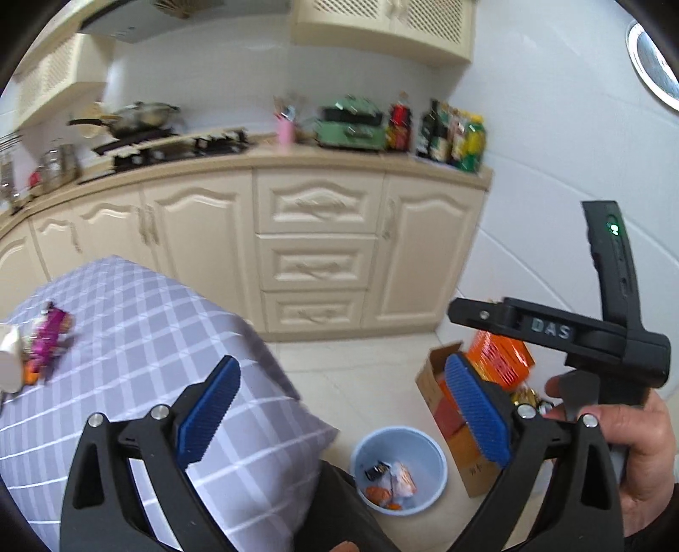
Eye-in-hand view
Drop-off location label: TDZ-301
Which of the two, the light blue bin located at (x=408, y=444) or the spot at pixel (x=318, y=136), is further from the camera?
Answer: The spot at pixel (x=318, y=136).
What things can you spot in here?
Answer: There are cream cabinets, a stove with a pan, bottles, a checked tablecloth, a blue bin, a cardboard box and a hand holding a black device.
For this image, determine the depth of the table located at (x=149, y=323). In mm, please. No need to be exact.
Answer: ~218 mm.
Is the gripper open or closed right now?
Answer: The gripper is open.
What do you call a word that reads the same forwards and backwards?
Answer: A palindrome
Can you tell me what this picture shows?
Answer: A hand-held gripper with blue pads is being held up in a kitchen with cream cabinets, a cloth-covered table and a blue bin on the floor.
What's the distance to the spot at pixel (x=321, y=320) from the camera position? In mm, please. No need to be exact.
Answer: ~1067 mm.
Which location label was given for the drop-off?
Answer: TDZ-301
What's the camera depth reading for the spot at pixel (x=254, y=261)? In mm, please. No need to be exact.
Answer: ~855 mm.
